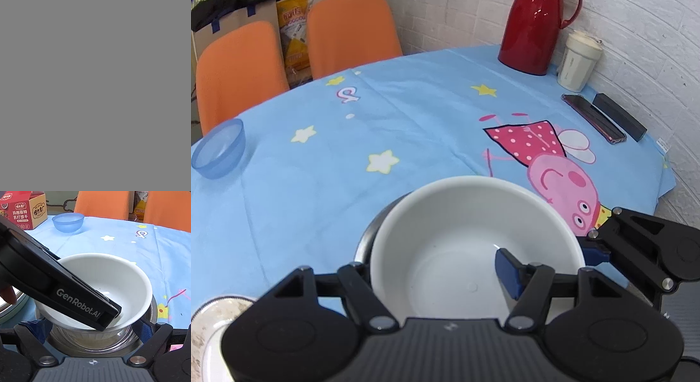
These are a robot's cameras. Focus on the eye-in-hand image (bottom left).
<question>Can you tell how far the red snack box at column 21, row 206 is from the camera, in centimeters?</question>
<answer>42.6</answer>
<question>What's the depth of the spot at column 134, row 260 in this frame, in centimeters?</question>
<answer>33.6</answer>
<question>Could you tell me how far apart the spot at column 168, row 268 and the white bowl at column 114, row 279 really are, in centimeters?</question>
<answer>20.4</answer>
<question>closest to cam between the spot at column 129, row 300 and the spot at column 168, row 268?</question>
<answer>spot at column 129, row 300</answer>
<question>What's the spatial distance between the spot at column 136, row 263 and the red snack box at column 21, row 206, in centimeters?</question>
<answer>41.2</answer>
<question>Is the white bowl at column 114, row 279 in excess of 7.2 cm from the lens?</question>
<answer>Yep.</answer>
